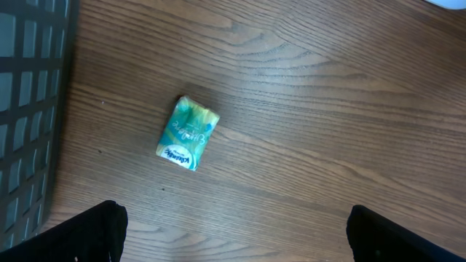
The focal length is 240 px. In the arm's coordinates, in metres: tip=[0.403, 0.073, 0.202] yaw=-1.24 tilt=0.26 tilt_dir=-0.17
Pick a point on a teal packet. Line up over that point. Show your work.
Teal packet: pixel (193, 121)
Spot straight below the gripper: (213, 125)
Gap right in the image ~ -0.023 m
Gap up in the image ~ 0.005 m
Image right, in the arm's axes = (cos(yaw), sin(yaw)) = (cos(-1.24), sin(-1.24)) = (0.325, -0.946)
Image up, in the arm's axes = (-sin(yaw), cos(yaw)) = (0.946, 0.325)
Move = gap right * image right + gap up * image up = -0.023 * (0.325, -0.946) + 0.005 * (0.946, 0.325) = (-0.003, 0.023) m
New position = tip + move = (0.403, 0.073) + (-0.003, 0.023) = (0.400, 0.096) m
Distance to move = sqrt((-0.003)**2 + 0.023**2) = 0.023 m
Lined up already (within 0.02 m)? 0.023 >= 0.02, so no
